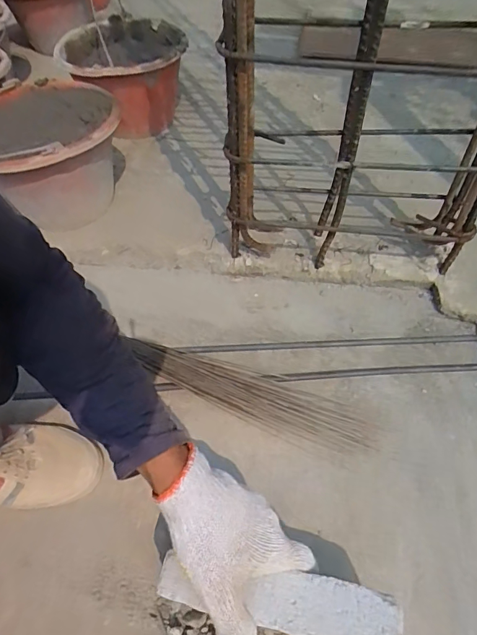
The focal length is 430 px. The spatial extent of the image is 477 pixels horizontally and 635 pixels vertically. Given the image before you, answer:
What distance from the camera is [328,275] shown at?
671mm

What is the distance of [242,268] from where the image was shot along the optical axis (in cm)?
68.9

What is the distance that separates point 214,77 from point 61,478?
1.062 metres

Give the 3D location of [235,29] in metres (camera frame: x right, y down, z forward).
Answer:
(-0.004, -0.308, 0.460)

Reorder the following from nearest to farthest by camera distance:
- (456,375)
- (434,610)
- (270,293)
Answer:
(434,610), (456,375), (270,293)

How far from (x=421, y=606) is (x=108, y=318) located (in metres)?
0.411

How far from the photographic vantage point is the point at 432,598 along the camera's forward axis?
1.403 feet

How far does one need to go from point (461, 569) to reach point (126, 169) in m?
0.832

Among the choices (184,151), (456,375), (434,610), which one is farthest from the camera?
(184,151)

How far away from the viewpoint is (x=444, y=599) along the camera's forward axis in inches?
16.80

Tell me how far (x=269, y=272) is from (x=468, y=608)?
47.6 cm

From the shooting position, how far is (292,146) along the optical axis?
848mm

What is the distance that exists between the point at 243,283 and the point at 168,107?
1.657 ft

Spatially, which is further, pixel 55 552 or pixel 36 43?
pixel 36 43

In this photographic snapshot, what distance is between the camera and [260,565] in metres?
0.338

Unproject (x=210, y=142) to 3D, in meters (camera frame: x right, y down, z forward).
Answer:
(-0.059, -0.368, 0.905)

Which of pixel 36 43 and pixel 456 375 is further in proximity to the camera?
pixel 36 43

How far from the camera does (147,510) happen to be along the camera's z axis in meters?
0.493

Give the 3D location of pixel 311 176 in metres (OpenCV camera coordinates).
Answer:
(0.142, -0.273, 0.830)

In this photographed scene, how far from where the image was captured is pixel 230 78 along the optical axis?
0.475 metres

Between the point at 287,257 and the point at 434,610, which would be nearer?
the point at 434,610

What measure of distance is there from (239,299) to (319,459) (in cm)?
26.6

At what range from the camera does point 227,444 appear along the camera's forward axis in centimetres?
52.6
